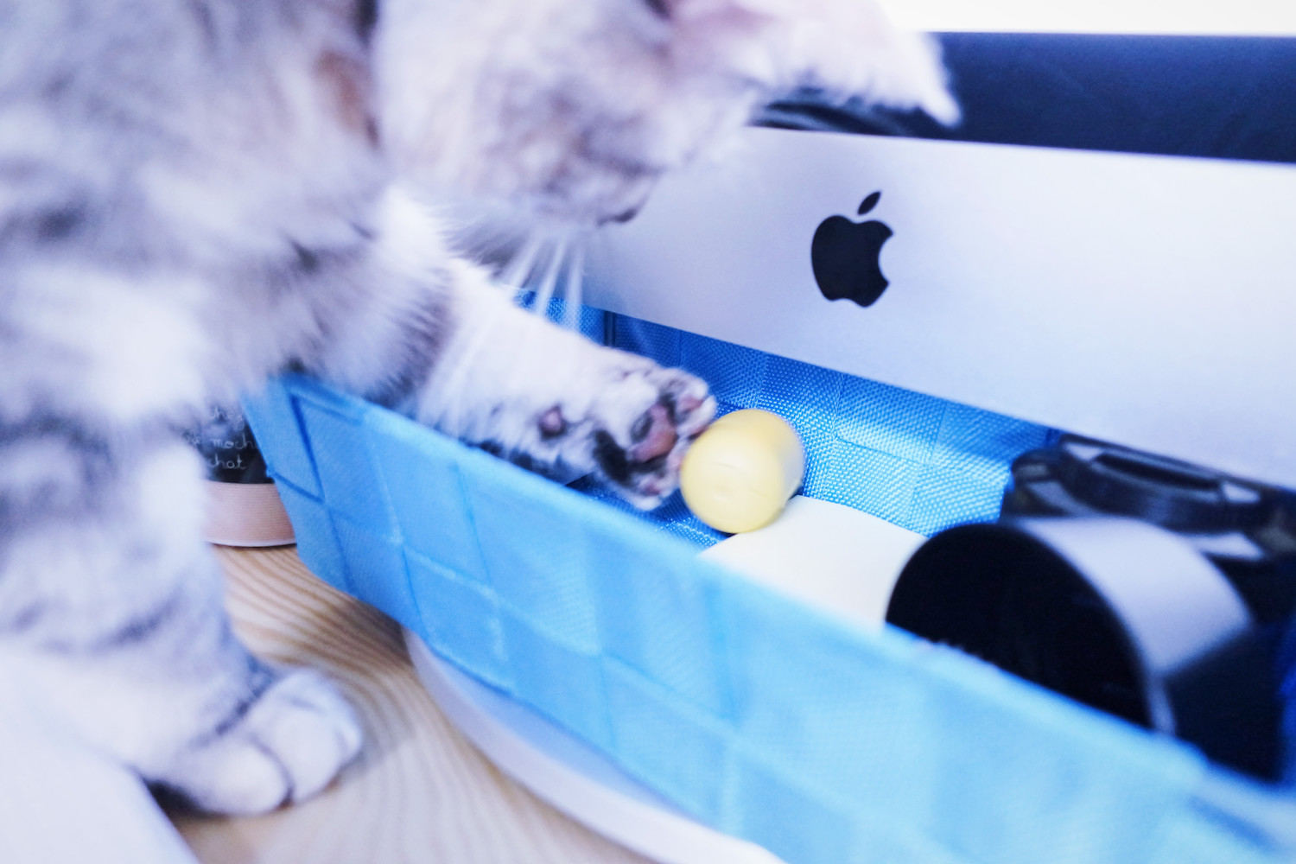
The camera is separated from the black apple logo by 32.5 cm.
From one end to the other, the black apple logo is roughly 3.8 cm.
